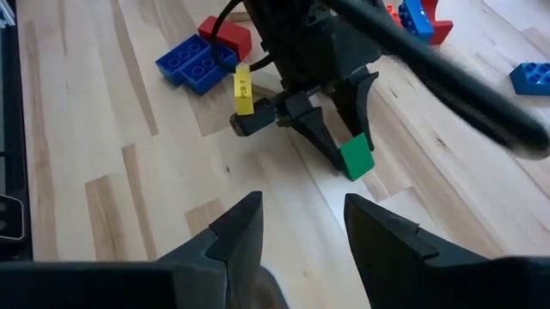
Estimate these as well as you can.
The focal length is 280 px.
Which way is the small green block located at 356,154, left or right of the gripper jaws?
right

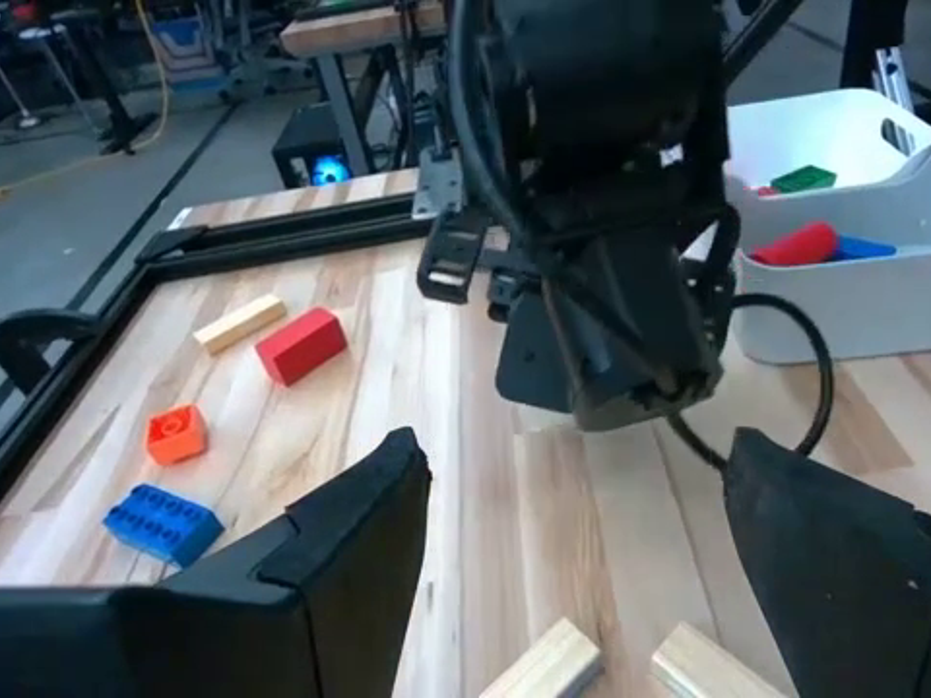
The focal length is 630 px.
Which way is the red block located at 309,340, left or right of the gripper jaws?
left

